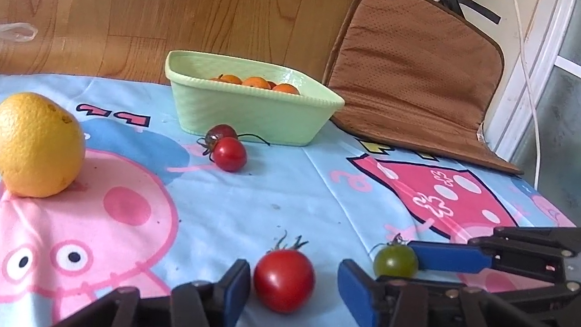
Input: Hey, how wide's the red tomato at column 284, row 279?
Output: 28 millimeters
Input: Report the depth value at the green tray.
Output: 303 millimeters
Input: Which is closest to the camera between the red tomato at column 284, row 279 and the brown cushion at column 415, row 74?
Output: the red tomato
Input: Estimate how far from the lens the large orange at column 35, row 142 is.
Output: 134 millimeters
